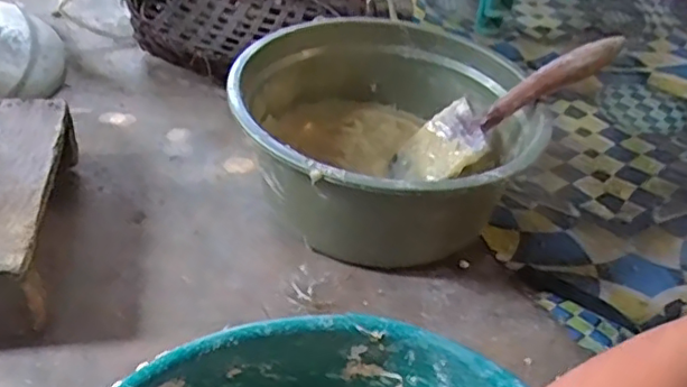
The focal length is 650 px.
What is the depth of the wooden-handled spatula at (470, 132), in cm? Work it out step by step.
Opposite edges: (416, 181), (614, 35)
Actual size ≈ 33.9 cm
Size in the image = sqrt((614 - 416)^2 + (181 - 35)^2) = 246 px
Distance from the camera = focal length * actual size / size in the image = 650 * 33.9 / 246 = 89.6 cm
